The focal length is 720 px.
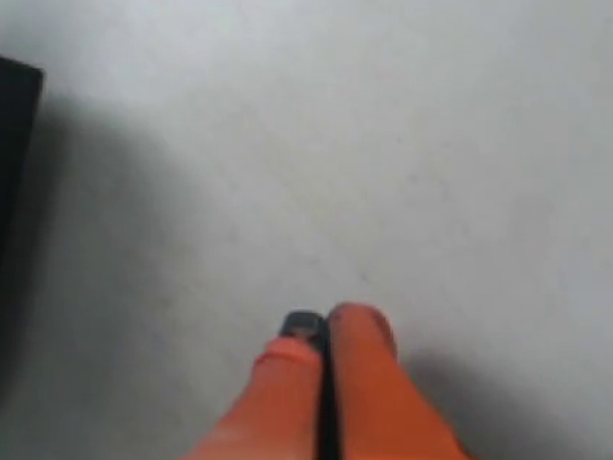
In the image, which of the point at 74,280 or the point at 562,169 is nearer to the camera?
the point at 562,169

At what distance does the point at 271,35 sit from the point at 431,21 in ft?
0.118

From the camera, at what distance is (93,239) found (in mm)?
169

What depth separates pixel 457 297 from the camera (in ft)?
0.477

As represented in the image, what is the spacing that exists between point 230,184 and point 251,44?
0.105 ft

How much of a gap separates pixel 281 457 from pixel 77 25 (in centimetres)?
13.0

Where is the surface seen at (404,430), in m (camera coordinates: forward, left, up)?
(0.082, -0.011, -0.022)

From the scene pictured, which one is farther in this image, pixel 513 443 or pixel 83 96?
pixel 83 96

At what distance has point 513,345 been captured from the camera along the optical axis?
0.142 m

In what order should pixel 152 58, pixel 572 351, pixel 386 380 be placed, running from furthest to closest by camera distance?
1. pixel 152 58
2. pixel 572 351
3. pixel 386 380

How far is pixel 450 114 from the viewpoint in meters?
0.146

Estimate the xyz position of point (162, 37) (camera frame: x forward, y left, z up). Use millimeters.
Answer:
(166, 34, 45)

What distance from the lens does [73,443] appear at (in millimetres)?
167

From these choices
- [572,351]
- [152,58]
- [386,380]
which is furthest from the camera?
[152,58]

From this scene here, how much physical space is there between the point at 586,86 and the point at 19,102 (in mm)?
115

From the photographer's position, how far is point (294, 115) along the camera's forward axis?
15.6 centimetres

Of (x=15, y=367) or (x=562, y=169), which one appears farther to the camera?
(x=15, y=367)

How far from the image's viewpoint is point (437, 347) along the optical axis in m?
0.146

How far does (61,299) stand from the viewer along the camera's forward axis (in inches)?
6.68

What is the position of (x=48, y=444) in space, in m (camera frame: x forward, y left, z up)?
(0.169, 0.058, -0.048)

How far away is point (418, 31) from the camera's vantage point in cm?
14.8

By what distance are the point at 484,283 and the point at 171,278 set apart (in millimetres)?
69

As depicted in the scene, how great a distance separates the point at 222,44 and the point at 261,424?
102 millimetres
